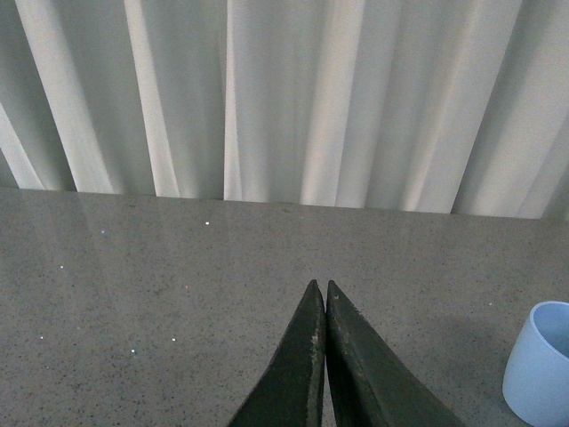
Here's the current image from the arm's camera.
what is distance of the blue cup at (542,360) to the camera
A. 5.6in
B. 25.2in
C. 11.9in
C.
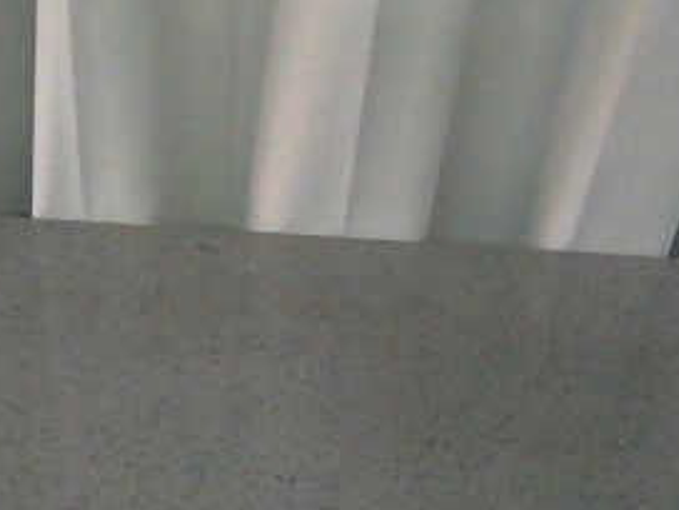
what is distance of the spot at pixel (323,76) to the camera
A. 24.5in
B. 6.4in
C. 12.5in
A.
